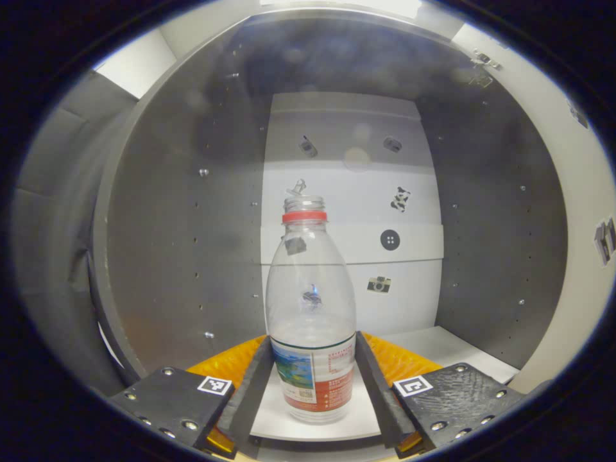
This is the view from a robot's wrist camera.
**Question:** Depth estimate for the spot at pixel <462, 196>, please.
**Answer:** 0.298 metres.

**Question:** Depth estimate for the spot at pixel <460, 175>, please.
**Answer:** 0.298 metres.

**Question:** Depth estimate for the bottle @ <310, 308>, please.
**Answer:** 0.110 metres.

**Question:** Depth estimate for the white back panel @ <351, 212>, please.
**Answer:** 0.386 metres.

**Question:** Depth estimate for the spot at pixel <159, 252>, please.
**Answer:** 0.111 metres.

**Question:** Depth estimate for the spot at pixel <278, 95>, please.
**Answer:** 0.435 metres.

